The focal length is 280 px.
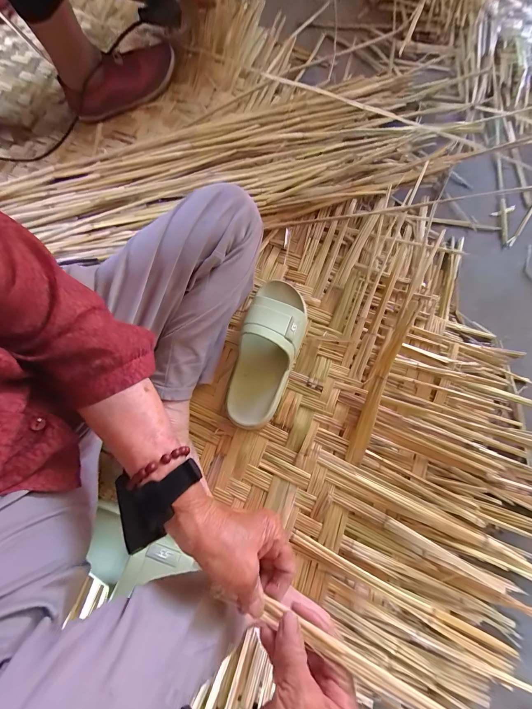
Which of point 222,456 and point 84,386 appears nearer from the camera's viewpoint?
point 84,386

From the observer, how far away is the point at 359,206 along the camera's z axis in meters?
0.537

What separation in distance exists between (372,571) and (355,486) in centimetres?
10.6

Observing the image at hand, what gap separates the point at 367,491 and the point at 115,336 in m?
0.371

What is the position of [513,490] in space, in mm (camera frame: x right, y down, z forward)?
(356, 195, 402)

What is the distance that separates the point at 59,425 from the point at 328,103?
70.0 cm

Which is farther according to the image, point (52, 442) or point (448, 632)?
point (448, 632)

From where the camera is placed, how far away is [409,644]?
13.81 inches

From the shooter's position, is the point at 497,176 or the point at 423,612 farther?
the point at 497,176

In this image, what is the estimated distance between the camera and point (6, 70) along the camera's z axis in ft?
2.172

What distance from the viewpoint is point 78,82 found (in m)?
0.543

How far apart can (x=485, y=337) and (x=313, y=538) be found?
0.418 metres

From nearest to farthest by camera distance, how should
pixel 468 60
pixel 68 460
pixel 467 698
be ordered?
pixel 68 460
pixel 467 698
pixel 468 60

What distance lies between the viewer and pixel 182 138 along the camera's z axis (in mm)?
529

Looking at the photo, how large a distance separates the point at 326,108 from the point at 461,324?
1.590 ft

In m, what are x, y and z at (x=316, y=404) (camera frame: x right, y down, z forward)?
(0.077, 0.076, 0.426)

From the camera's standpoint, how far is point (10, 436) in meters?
0.208

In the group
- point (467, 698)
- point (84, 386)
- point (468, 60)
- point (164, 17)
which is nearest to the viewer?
point (84, 386)

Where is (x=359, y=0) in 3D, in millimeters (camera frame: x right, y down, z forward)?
(261, -992, 784)

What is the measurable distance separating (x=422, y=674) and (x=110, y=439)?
0.468m

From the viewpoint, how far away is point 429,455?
389 millimetres

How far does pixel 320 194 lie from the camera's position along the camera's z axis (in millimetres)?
500

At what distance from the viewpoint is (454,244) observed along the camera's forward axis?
0.506 meters
